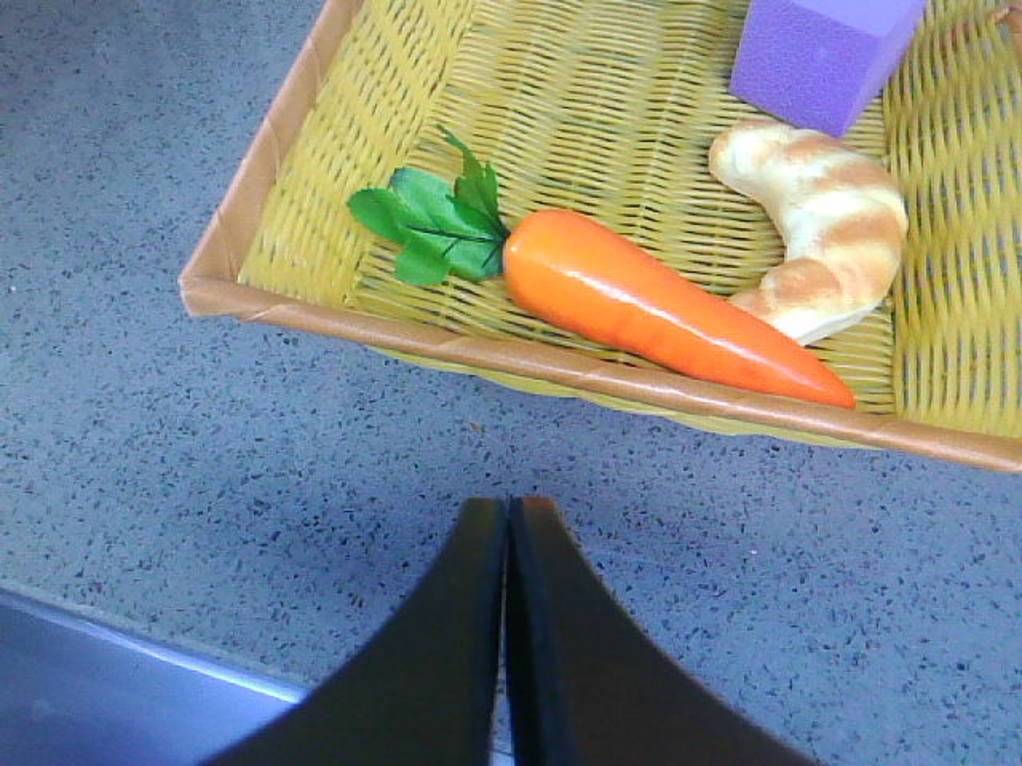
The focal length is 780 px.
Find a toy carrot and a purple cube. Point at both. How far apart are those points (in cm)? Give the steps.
Toy carrot: pixel (577, 275), depth: about 27.7 cm
Purple cube: pixel (818, 59), depth: about 34.2 cm
Difference across the image: about 14.8 cm
Depth difference = 34.2 - 27.7 = 6.5 cm
Distance = sqrt(difference across the image^2 + depth difference^2) = sqrt(14.8^2 + 6.5^2) = 16.2 cm
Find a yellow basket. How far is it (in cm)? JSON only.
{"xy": [598, 102], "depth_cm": 37.5}
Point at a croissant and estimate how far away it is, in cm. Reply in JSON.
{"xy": [835, 206], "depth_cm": 30.3}
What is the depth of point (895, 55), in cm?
35.9
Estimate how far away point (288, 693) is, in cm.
25.8
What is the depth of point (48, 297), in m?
0.33
